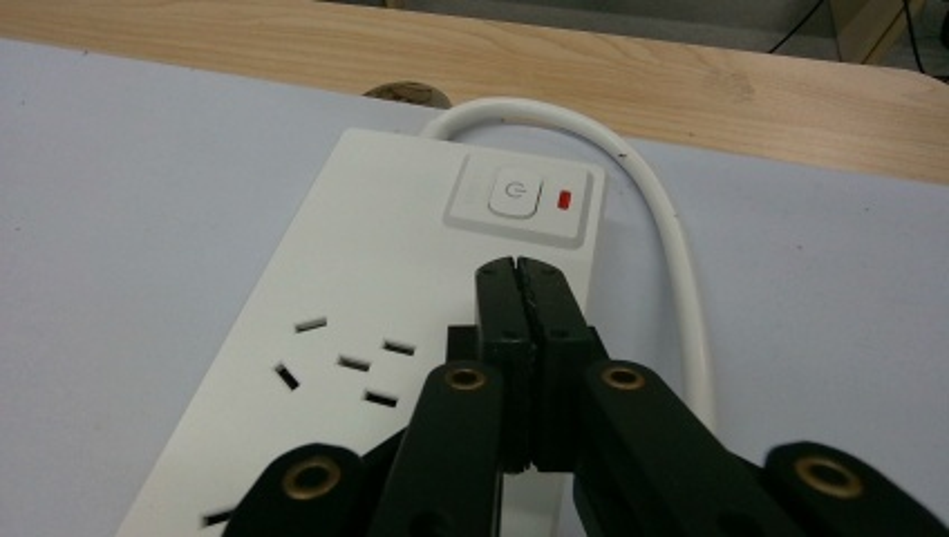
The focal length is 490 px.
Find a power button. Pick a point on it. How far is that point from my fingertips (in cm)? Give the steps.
Where the fingertips would meet: at (512, 296), depth ≈ 11.2 cm
Power button: at (515, 193), depth ≈ 13.7 cm
Forward = object depth - fingertip depth = 13.7 - 11.2 = 2.5 cm
Right of the fingertips ≈ 0.3 cm
Down from the fingertips ≈ -2.8 cm
Distance = √(forward² + right² + down²) = √(2.5² + 0.3² + (-2.8)²) = 3.8 cm
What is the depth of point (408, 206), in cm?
13.9
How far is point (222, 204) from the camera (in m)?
0.175
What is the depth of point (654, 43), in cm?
25.1
